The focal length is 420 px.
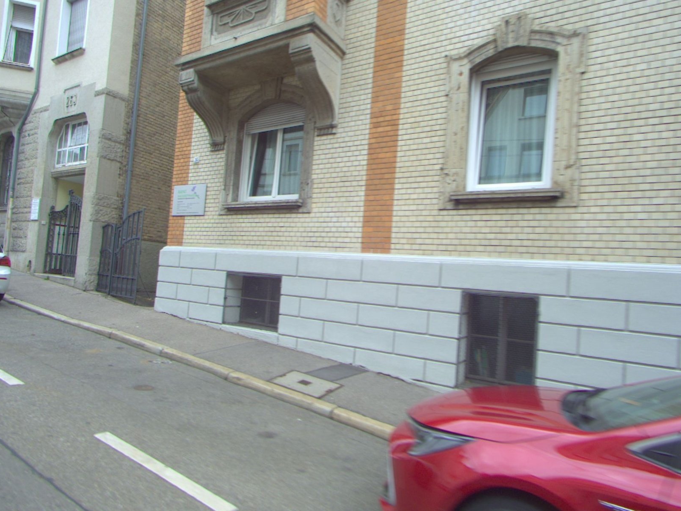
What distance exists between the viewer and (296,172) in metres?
8.00

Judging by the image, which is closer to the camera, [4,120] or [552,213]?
[552,213]

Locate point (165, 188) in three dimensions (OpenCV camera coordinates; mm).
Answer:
(-4969, -1841, 12197)

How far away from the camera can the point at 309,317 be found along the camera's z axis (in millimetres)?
6643

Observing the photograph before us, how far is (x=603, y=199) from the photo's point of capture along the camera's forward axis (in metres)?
4.68

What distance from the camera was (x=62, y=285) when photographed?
10922 mm

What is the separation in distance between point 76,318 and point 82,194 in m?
6.74

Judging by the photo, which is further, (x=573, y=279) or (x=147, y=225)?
(x=147, y=225)

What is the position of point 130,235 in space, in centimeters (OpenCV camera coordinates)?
(-558, -50, 1139)

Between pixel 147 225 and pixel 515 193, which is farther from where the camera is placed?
pixel 147 225

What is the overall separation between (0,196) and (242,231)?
11603 mm

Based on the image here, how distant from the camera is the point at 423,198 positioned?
5.85m

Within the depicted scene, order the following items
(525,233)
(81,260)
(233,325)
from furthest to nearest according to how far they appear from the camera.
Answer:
1. (81,260)
2. (233,325)
3. (525,233)

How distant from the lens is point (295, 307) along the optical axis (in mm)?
6818

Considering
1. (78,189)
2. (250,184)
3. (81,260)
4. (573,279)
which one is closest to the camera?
(573,279)

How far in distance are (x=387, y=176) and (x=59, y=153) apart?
1101 centimetres

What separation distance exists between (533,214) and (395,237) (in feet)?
6.16

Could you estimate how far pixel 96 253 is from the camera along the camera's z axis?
10.7 metres

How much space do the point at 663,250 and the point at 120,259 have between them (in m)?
10.8

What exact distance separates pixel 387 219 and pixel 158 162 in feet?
27.8

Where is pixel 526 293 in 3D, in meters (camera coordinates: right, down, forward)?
(2.24, 0.44, 4.95)

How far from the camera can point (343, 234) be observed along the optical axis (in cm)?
657

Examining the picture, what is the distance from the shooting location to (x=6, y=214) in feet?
46.0
